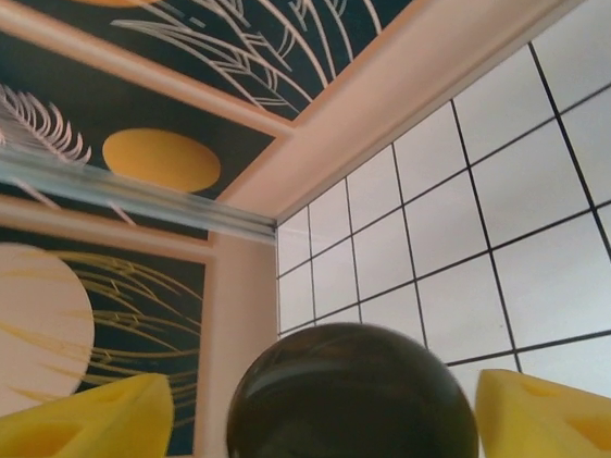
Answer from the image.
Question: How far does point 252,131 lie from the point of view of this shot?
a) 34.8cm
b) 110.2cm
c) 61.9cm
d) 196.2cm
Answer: c) 61.9cm

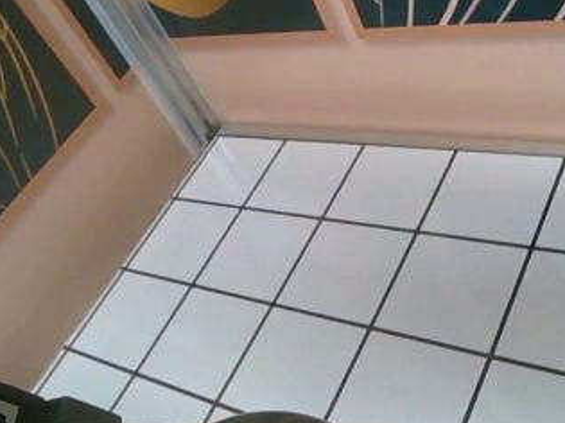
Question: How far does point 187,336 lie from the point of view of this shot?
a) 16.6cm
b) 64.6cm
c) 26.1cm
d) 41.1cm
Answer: b) 64.6cm

